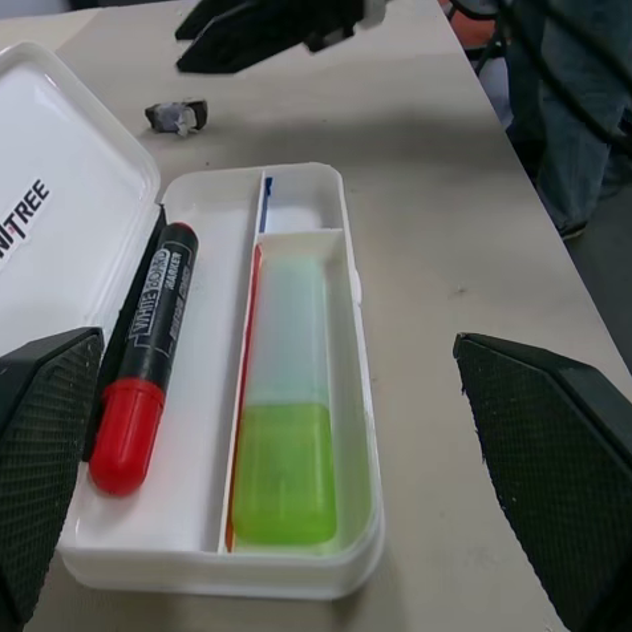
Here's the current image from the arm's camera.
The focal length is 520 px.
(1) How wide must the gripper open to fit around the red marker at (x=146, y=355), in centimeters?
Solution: About 1.5 centimeters
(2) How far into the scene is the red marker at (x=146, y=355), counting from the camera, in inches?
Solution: About 6.4 inches
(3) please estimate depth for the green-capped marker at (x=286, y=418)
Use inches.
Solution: About 5.9 inches
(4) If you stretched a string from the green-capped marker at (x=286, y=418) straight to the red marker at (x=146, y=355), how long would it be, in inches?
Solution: About 1.9 inches
